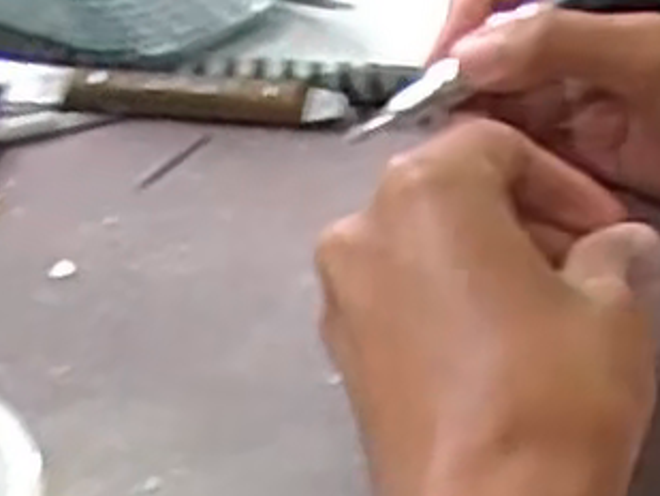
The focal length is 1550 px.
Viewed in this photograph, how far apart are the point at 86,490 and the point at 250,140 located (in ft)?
0.609

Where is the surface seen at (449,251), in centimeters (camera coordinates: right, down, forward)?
(2.6, 0.1, 33.8)

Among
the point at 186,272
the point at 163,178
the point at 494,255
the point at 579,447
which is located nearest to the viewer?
the point at 579,447

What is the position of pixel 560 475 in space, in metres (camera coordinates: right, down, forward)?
(0.045, 0.044, 0.300)

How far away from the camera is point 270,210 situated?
48.8 cm

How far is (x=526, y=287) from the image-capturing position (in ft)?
1.096

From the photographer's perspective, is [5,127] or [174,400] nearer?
[174,400]

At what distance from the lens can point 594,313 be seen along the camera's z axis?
0.343 metres

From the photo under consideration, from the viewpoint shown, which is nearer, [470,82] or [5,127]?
[470,82]

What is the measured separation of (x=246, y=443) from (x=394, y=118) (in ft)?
0.389

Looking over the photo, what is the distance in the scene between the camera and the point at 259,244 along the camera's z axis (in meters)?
0.471

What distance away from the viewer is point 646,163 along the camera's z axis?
477 millimetres

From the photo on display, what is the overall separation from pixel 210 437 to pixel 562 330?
0.106 meters

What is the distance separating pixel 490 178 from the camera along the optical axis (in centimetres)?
36.0

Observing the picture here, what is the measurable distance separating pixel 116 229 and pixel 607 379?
200 millimetres

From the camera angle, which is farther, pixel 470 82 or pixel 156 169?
pixel 156 169

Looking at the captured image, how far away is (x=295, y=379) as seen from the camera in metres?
0.414

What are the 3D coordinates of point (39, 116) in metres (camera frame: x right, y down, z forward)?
(-0.102, -0.046, 0.538)

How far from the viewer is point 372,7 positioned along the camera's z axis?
649mm

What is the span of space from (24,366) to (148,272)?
0.055 meters

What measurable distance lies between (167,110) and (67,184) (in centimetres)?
5.4

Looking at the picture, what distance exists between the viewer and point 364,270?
1.153ft

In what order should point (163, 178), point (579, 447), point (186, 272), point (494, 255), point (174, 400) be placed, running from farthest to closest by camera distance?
point (163, 178), point (186, 272), point (174, 400), point (494, 255), point (579, 447)
